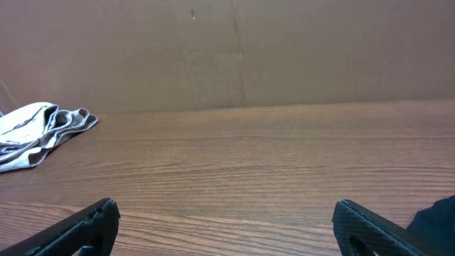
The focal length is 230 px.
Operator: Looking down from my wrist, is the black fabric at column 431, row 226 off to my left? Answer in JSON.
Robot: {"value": false}
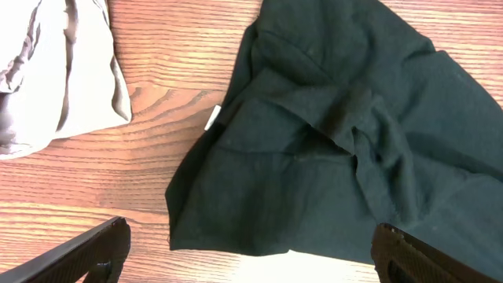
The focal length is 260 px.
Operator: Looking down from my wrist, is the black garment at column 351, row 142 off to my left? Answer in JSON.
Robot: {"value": false}
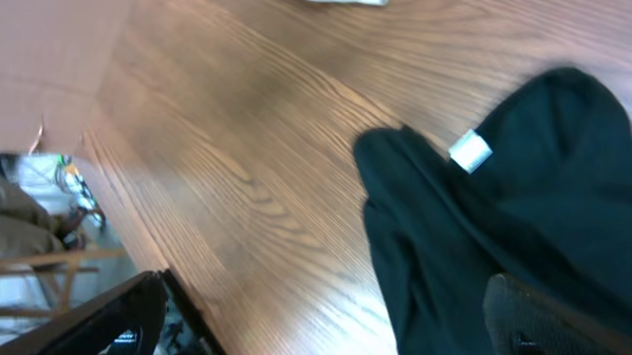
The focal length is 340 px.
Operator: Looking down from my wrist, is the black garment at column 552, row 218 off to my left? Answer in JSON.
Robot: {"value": false}
